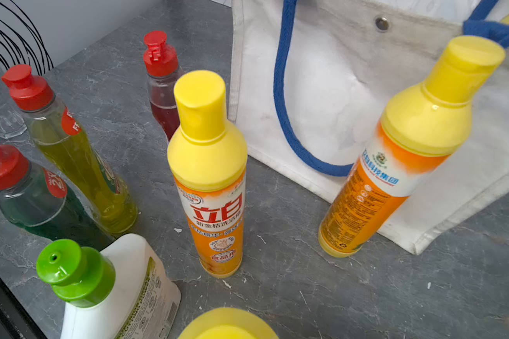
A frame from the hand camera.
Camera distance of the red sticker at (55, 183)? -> About 21.2 cm from the camera.
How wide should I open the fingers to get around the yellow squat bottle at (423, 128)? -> Just about 5.0 cm.
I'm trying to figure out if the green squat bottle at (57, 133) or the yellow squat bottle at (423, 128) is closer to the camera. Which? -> The yellow squat bottle is nearer the lens.
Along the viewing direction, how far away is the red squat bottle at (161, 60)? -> Its depth is about 22.9 cm.
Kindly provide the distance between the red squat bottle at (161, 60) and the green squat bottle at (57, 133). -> I'd say 11.4 cm.
